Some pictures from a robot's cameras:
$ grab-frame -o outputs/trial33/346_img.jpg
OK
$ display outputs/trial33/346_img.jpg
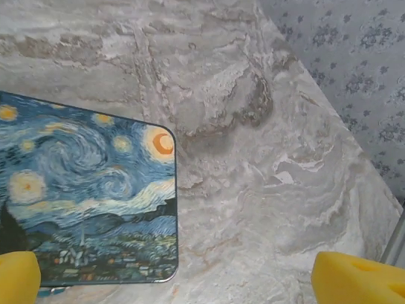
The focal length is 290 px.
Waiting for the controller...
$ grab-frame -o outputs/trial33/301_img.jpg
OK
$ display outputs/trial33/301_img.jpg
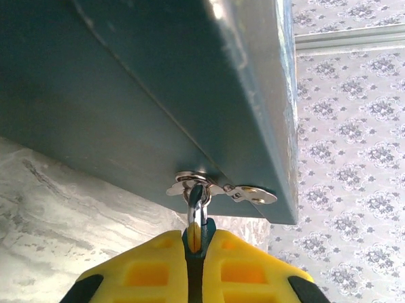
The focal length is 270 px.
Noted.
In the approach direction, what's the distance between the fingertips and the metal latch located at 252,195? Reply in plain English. The metal latch located at 252,195 is 0.9 cm ahead.
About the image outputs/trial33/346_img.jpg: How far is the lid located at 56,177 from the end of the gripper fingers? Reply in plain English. That's about 13.9 cm.
